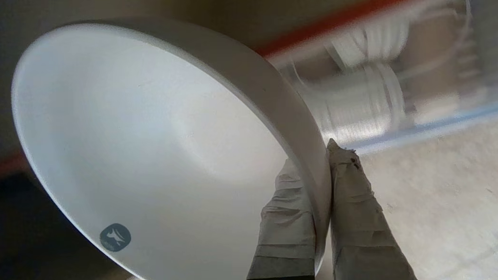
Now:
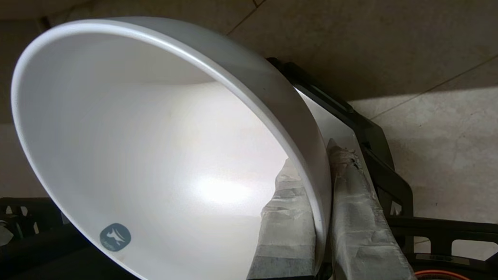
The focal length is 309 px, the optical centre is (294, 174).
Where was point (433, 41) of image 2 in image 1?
[412, 249]
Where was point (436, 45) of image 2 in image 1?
[415, 251]
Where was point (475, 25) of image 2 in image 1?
[445, 236]
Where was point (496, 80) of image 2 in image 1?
out of view
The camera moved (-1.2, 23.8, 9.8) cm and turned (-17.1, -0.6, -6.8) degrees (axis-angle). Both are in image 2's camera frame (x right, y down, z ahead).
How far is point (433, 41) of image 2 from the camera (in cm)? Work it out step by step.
Match in image 1: (412, 249)
Lens distortion: small
Corrected for the turn = (412, 249) rotated by (17.1, 0.6, 6.8) degrees = (408, 169)
Shift in y = 169 - 41 = 128 px
Pixels from centre = 169 - 174 = -5 px
Depth = (focal length * move down - pixels from centre * move ahead) / shift = (309 * 23.8 - (-5) * 9.8) / 128 = (7354.2 - (-49)) / 128 = 7403.2 / 128 = 57.8 cm
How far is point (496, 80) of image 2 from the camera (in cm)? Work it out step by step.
Match in image 1: out of view, so can't triangulate
Depth by eye ≈ 55.9 cm
